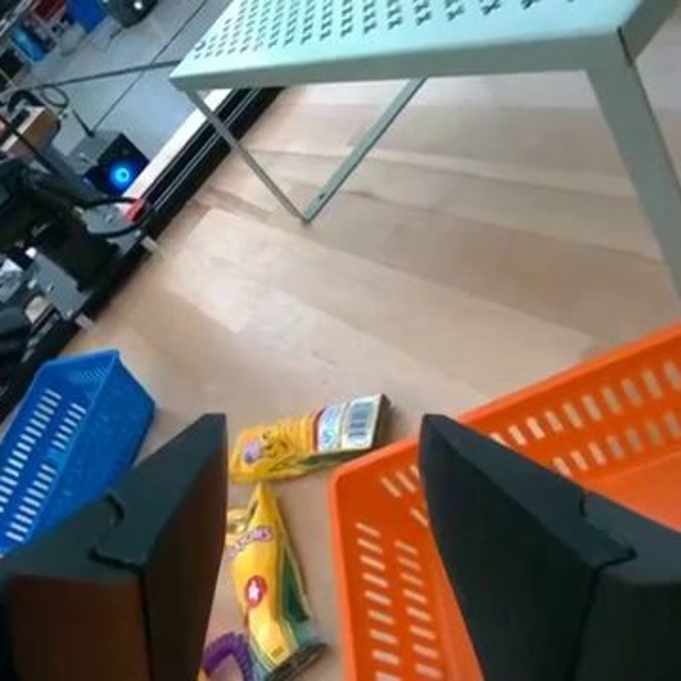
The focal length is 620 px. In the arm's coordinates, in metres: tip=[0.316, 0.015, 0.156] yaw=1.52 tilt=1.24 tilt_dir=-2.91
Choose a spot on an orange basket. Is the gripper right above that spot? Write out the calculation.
Orange basket: at (655, 436)
Going straight down, the gripper lands at: (624, 673)
Gap right in the picture ≈ 0.042 m
Gap up in the picture ≈ 0.071 m
Picture right, in the arm's axes = (cos(yaw), sin(yaw)) = (cos(1.52), sin(1.52)) = (0.051, 0.999)
Picture up, in the arm's axes = (-sin(yaw), cos(yaw)) = (-0.999, 0.051)
Move = gap right × picture right + gap up × picture up = 0.042 × (0.051, 0.999) + 0.071 × (-0.999, 0.051) = (-0.069, 0.046) m
New position = tip + move = (0.316, 0.015) + (-0.069, 0.046) = (0.247, 0.061) m
Distance to move = √((-0.069)² + 0.046²) = 0.083 m
Lined up (within 0.02 m)? 0.083 ≥ 0.02, so no
